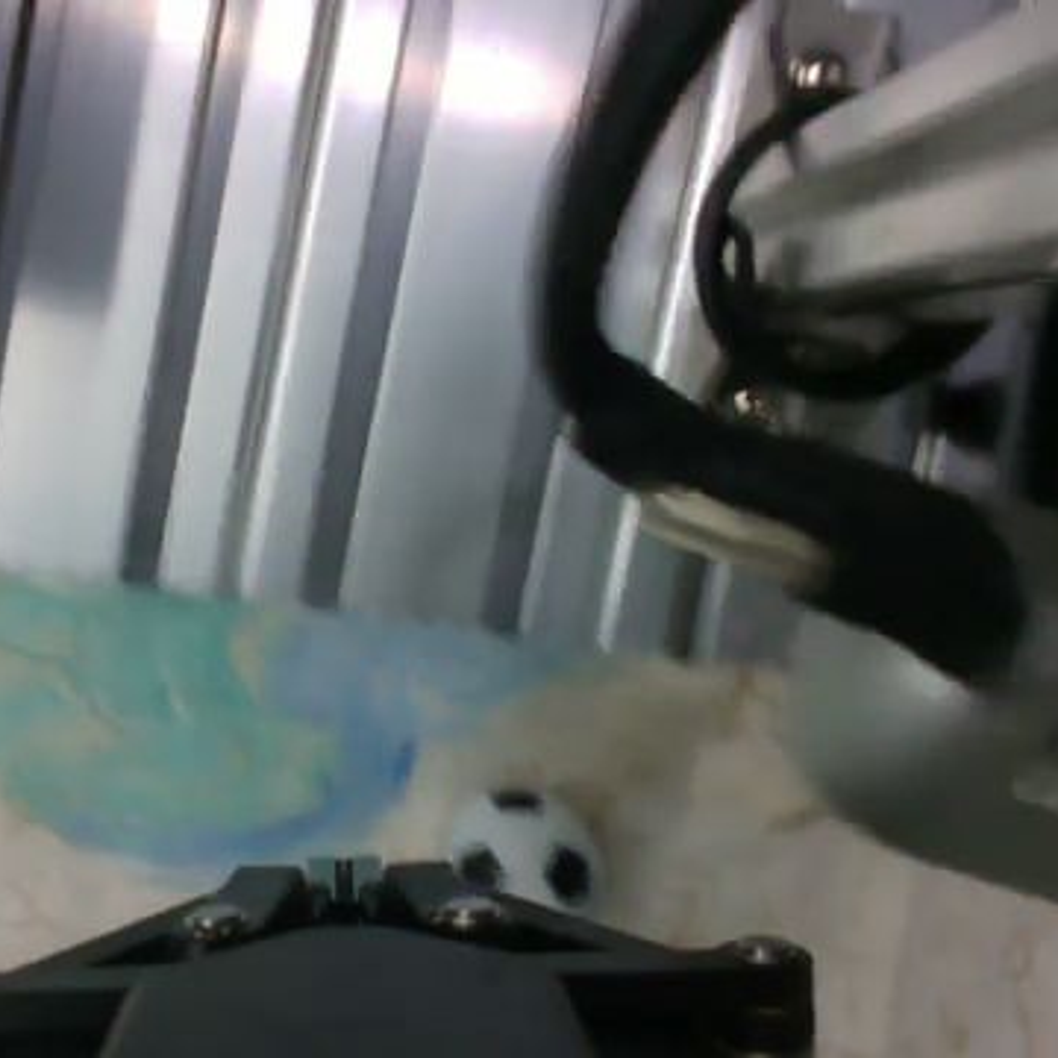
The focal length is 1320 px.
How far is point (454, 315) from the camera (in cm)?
28.0
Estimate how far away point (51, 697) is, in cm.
28.4
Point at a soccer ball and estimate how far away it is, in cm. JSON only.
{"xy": [524, 853], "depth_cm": 26.4}
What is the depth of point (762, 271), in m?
0.23
